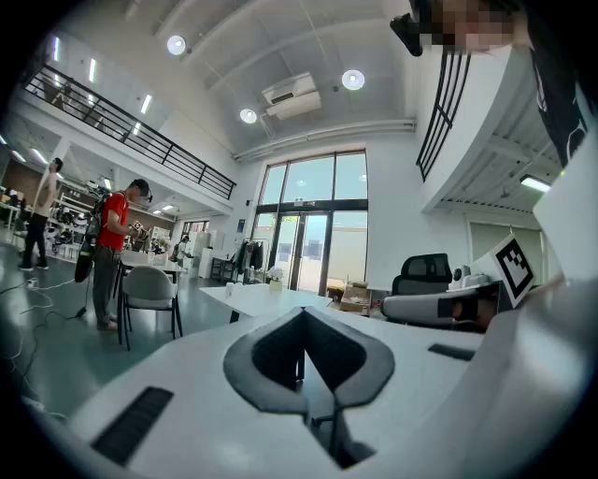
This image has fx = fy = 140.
(1) How far away does the spot at pixel <209, 309> sit from the point where this was shot?
Solution: About 2.11 metres.
(2) Taking 2 metres as the threshold, is the spot at pixel <231, 239> beyond it from the camera? (Y/N)
Solution: Y
(3) how much further back is the spot at pixel <178, 231> compared to the spot at pixel <269, 144>
Solution: Roughly 1.31 metres farther from the camera.
(4) which is deeper the spot at pixel <353, 153> or the spot at pixel <408, 214>
Solution: The spot at pixel <353, 153> is further.
(5) please estimate depth for the spot at pixel <330, 172>
Solution: Close to 3.99 metres.
(6) I need the actual distance from the spot at pixel <269, 144> to the spot at pixel <231, 239>, not the on-screen one.
Solution: Best guess: 3.54 metres.
